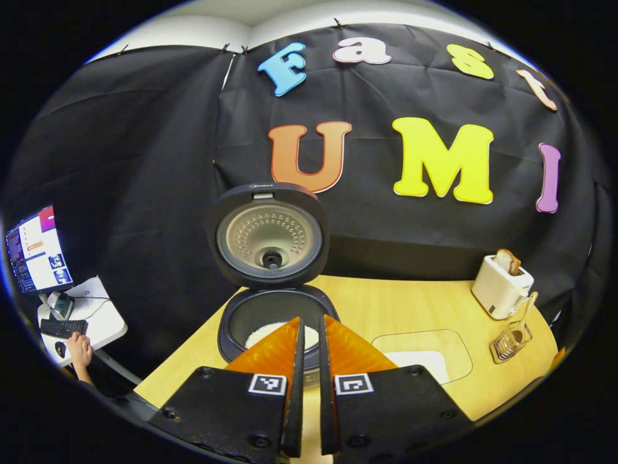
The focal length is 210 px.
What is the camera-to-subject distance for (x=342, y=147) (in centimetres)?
61.9

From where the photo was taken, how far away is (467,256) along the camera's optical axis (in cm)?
52.9

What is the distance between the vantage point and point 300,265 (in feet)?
1.35

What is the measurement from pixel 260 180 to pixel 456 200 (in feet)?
2.26

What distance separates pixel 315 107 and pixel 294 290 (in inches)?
27.17

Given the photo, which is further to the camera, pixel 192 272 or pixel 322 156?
pixel 192 272

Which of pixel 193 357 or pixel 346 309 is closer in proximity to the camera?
pixel 193 357

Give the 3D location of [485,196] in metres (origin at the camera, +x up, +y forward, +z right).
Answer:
(0.122, 0.431, 0.524)

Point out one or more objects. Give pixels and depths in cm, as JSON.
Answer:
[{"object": "rice cooker", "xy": [273, 303], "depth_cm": 39.3}]

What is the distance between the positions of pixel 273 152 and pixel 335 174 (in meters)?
0.27

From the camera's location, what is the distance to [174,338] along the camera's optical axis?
0.73 metres

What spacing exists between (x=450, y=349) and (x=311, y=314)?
0.35 m

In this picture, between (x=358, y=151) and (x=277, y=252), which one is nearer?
(x=277, y=252)

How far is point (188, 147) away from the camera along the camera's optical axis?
0.68 meters

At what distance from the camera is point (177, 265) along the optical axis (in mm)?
742

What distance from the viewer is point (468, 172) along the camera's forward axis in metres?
0.44

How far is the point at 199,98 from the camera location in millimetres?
632

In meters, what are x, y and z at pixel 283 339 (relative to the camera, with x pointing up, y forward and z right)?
(-0.072, 0.105, -0.016)
